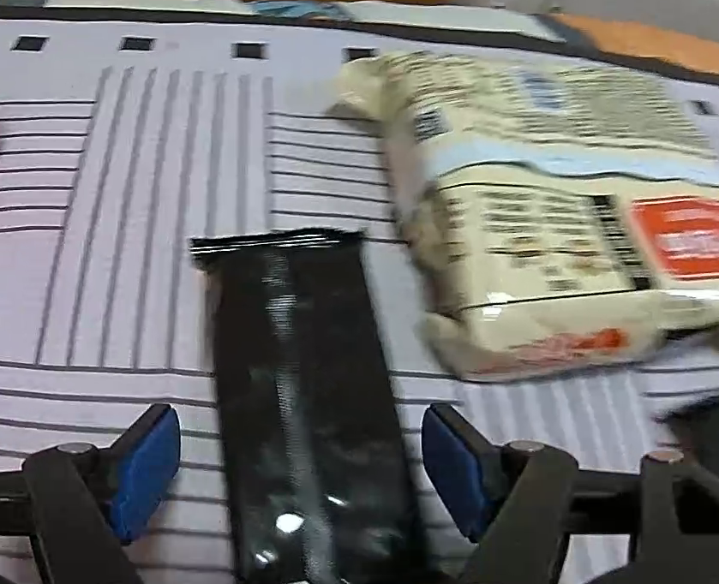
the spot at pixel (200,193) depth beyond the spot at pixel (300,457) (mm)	60
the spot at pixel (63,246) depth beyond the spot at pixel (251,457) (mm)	36
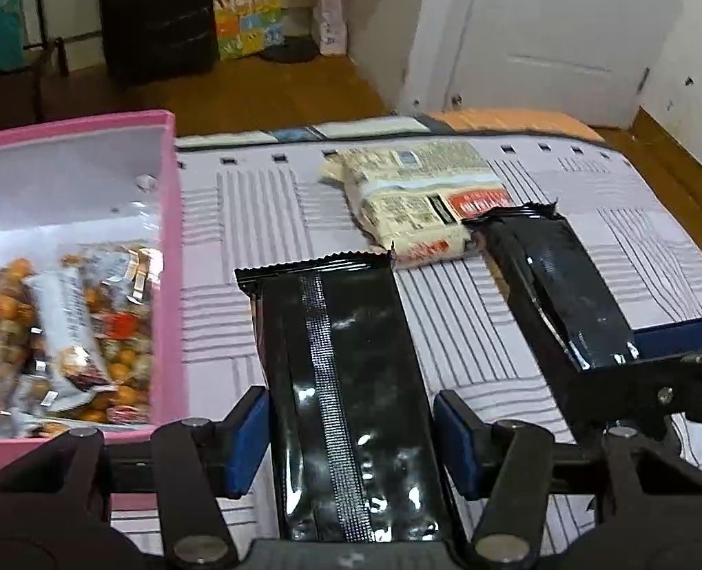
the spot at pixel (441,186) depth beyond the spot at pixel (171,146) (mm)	94
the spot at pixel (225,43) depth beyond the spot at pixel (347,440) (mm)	1415
